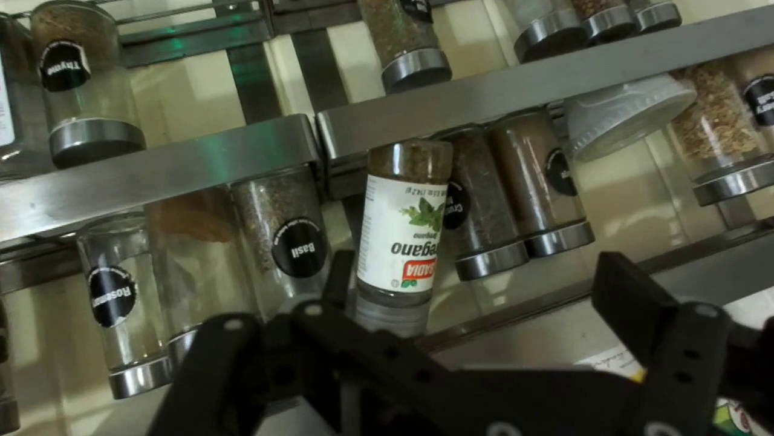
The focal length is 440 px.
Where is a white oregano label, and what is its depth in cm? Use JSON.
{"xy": [404, 204], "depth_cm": 22.2}
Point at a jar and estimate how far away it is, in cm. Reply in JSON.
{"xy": [95, 131], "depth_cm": 23.0}
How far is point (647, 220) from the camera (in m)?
0.32
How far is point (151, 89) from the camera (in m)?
0.29
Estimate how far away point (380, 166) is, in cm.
22.5
